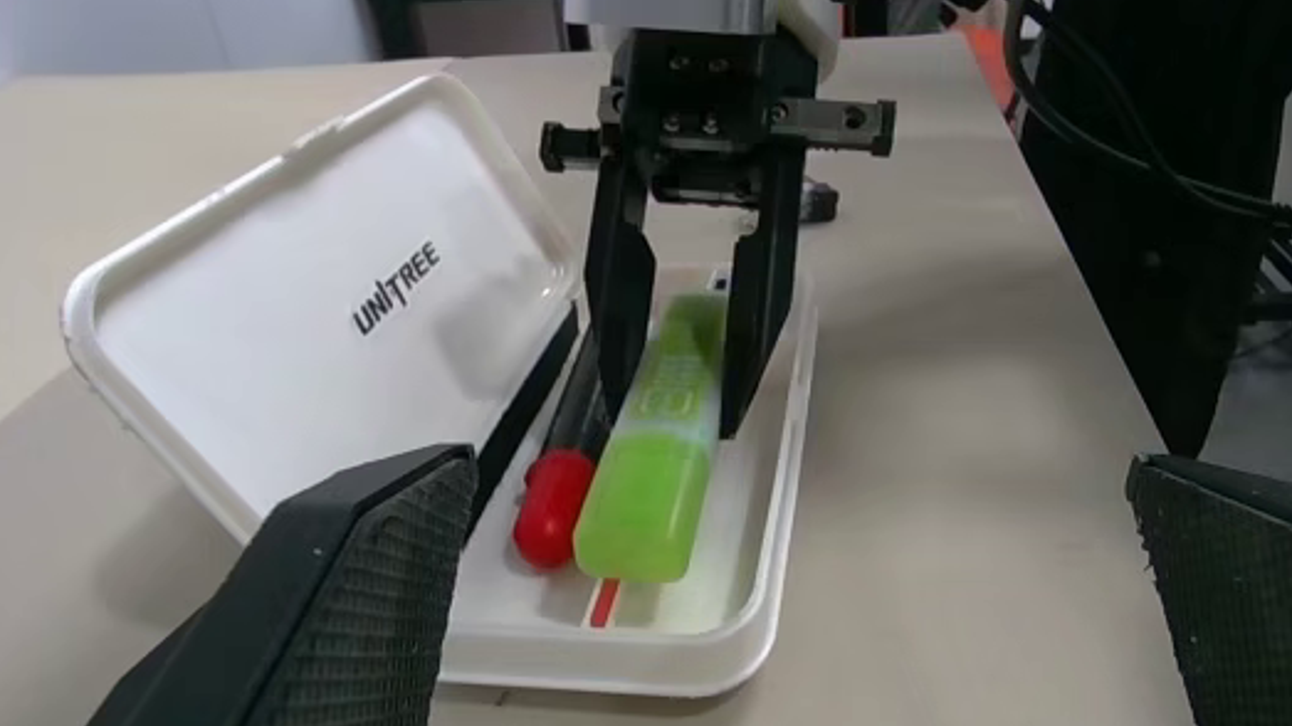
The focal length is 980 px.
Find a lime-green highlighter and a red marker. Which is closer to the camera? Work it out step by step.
Lime-green highlighter: pixel (636, 529), depth ≈ 21.7 cm
Red marker: pixel (559, 480), depth ≈ 25.1 cm
Comparison: 21.7 < 25.1
Answer: lime-green highlighter
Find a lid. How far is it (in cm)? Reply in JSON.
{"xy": [356, 302], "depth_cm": 26.3}
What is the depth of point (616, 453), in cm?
23.7
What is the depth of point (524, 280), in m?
0.345
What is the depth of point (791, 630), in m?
0.225
